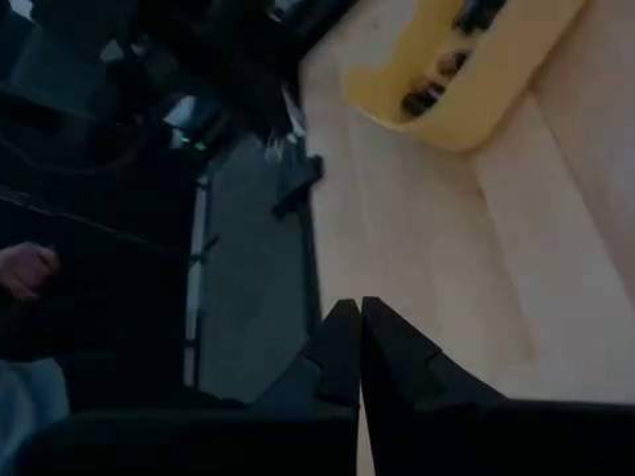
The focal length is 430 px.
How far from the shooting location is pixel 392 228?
31.0cm

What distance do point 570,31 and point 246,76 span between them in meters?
0.189

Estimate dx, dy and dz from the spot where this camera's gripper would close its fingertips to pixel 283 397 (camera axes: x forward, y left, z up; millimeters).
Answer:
(-50, 13, -3)

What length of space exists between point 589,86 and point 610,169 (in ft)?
0.169

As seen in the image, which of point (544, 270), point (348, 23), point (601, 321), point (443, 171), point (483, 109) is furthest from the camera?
point (348, 23)

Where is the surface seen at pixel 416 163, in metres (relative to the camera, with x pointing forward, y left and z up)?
(0.310, -0.071, 0.054)

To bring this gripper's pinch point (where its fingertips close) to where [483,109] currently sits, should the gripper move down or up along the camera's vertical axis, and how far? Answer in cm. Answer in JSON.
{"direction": "up", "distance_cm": 9.7}

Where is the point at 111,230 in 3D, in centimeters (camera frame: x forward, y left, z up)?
(224.5, 109.1, 3.8)

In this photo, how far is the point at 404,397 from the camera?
0.063 metres

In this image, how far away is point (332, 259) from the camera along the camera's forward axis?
1.144ft

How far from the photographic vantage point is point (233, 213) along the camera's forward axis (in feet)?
7.747

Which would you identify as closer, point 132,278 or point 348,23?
point 348,23

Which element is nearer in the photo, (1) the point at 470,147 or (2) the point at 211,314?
(1) the point at 470,147

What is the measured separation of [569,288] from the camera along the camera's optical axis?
8.21 inches

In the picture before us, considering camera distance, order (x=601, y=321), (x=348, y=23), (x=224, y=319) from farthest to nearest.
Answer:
(x=224, y=319)
(x=348, y=23)
(x=601, y=321)

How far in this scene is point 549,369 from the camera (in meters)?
0.205

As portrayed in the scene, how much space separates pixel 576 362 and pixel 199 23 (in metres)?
0.263

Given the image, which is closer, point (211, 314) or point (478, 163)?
point (478, 163)

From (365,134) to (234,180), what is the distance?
2.171 m

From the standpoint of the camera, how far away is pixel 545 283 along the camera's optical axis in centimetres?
21.8

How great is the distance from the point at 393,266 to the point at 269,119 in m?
0.129

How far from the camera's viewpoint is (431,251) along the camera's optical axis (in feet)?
0.907

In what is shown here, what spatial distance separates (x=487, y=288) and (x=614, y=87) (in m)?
0.121

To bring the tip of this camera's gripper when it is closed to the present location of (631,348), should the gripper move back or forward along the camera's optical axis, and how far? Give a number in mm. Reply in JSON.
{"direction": "forward", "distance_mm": 74}

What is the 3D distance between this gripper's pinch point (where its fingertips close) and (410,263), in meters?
0.186

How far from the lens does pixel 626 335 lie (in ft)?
0.610

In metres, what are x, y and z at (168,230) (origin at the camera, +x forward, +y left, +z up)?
(2.473, 0.865, 0.042)
